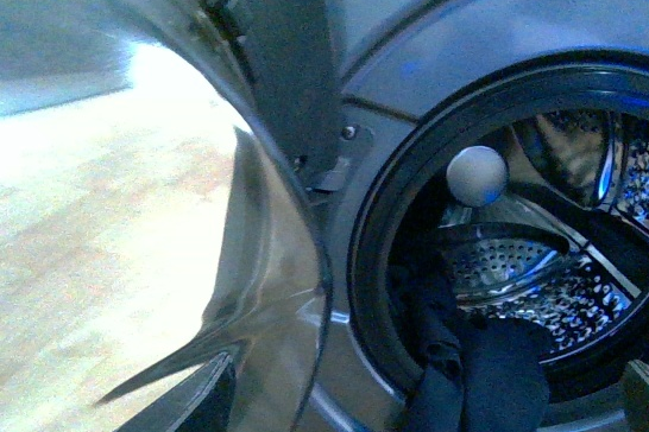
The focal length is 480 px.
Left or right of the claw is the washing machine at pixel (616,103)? right
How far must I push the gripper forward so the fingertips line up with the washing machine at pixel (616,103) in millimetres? 285 mm
